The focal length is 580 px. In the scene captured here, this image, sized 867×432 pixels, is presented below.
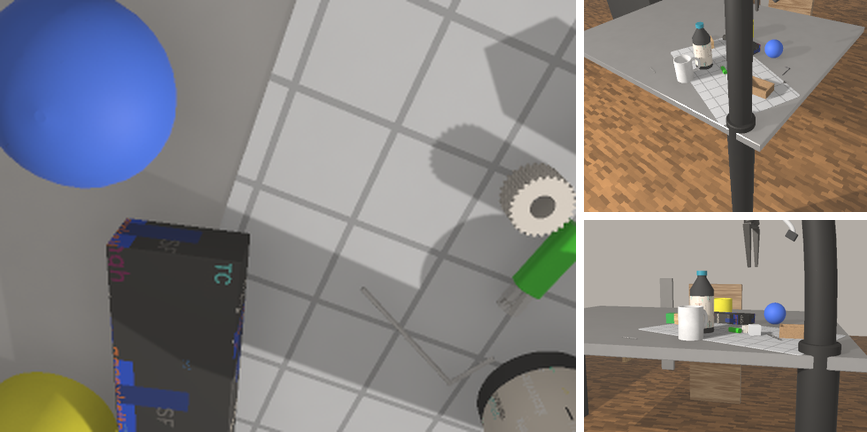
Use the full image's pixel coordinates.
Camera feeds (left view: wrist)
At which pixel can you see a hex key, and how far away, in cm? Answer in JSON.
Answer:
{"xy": [419, 349], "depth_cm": 31.8}

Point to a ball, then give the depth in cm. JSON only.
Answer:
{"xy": [75, 88], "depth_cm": 20.4}

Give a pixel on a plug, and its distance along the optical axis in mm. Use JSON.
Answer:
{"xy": [545, 266], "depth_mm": 280}

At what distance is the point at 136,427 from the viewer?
0.315 meters

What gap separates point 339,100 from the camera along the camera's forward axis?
0.886 ft

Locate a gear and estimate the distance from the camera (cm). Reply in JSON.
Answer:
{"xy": [545, 208], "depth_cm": 27.2}

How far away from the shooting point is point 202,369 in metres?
0.295

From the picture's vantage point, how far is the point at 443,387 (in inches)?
12.99

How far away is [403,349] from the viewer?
12.66 inches

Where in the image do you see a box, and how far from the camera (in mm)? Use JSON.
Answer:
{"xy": [176, 347], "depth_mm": 291}

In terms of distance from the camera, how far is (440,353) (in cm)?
32.1

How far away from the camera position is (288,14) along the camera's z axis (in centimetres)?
25.9
